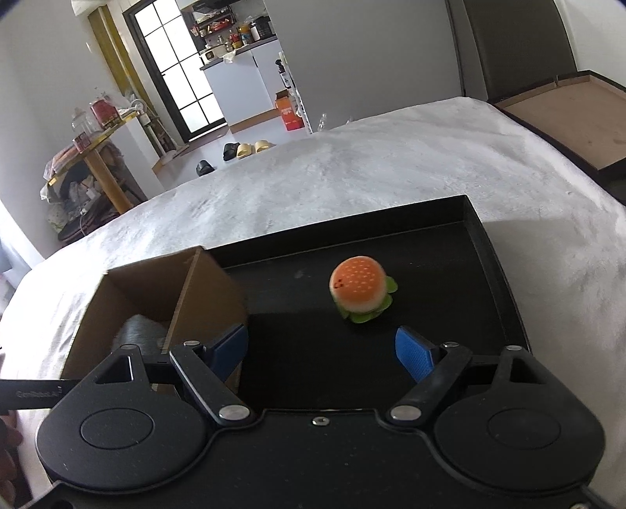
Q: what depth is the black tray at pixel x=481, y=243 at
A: around 8.8 inches
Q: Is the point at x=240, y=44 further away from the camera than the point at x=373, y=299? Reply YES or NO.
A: YES
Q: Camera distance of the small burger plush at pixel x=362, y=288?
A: around 8.7 inches
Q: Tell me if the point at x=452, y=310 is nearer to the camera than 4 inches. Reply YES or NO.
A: NO
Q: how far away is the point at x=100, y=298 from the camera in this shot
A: around 9.1 inches
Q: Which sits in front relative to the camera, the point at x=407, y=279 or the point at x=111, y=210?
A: the point at x=407, y=279
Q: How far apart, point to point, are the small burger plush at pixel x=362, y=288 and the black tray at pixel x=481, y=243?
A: around 4.4 inches
